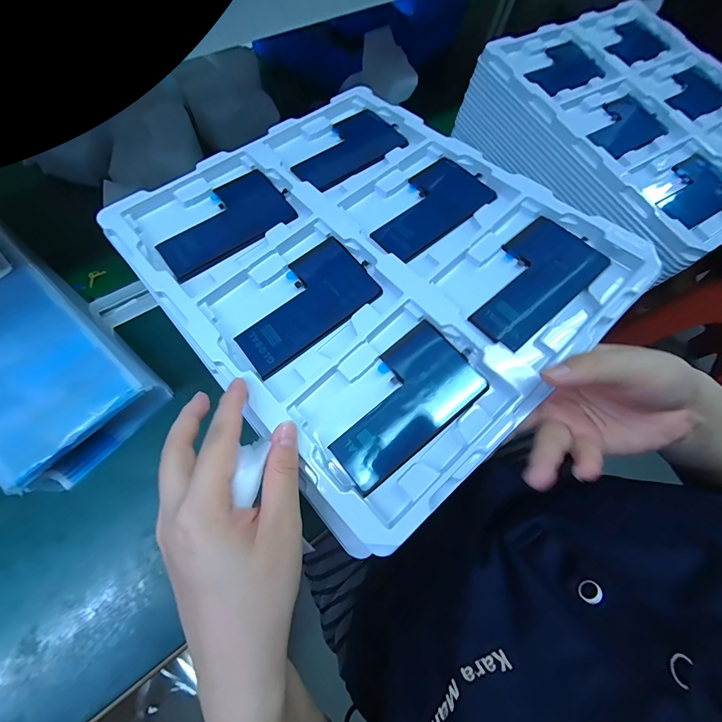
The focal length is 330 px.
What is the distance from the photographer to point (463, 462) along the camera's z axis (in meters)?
0.206

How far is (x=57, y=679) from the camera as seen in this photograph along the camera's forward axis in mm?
254

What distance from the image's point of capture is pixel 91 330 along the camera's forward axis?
31.6 centimetres

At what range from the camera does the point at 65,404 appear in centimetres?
28.9

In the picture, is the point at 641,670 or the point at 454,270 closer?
the point at 641,670

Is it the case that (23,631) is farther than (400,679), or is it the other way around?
(23,631)

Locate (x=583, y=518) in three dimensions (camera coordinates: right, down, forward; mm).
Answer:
(159, 112, 235)

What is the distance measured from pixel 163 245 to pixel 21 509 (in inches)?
10.48

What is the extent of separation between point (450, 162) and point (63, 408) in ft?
1.330

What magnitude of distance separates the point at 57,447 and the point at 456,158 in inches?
16.70

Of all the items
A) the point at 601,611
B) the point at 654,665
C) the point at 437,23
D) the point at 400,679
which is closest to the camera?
the point at 654,665

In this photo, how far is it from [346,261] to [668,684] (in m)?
0.282

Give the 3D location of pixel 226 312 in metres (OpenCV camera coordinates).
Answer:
(-0.101, -0.036, 0.248)

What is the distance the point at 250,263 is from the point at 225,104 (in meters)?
0.287

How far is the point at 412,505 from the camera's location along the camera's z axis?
0.202 m

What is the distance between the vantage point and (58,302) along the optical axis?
321mm

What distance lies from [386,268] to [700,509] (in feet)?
0.852

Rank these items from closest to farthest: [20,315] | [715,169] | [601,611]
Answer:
[601,611]
[20,315]
[715,169]

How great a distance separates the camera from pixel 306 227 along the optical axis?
26.7 centimetres

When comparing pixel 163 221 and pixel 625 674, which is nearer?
pixel 625 674

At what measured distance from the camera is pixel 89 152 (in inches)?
15.32

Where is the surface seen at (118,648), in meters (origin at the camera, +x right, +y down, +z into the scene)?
(-0.197, 0.233, 0.267)

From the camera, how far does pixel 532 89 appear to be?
1.167 ft
